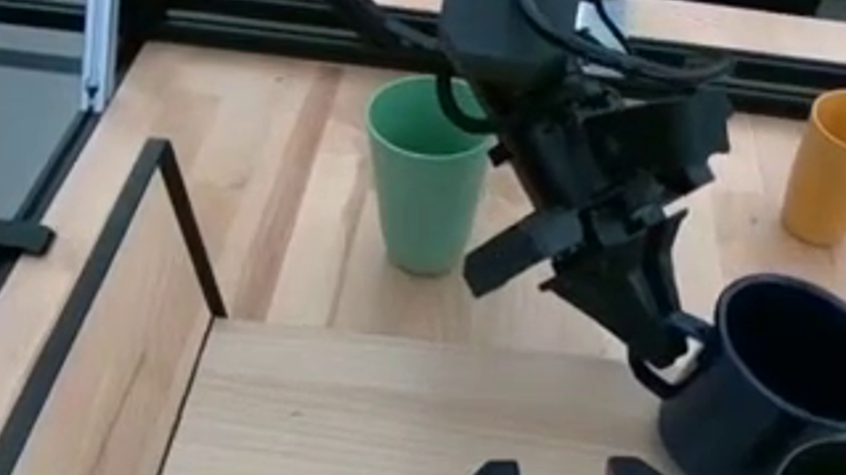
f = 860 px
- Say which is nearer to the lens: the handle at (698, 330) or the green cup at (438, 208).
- The handle.
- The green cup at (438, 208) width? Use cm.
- 7.1 centimeters.
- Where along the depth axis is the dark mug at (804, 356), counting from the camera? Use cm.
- 47.4 centimeters.
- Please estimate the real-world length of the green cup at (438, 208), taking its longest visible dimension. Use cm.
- 13.6 centimeters.
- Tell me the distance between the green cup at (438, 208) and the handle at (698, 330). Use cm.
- 20.2 centimeters.
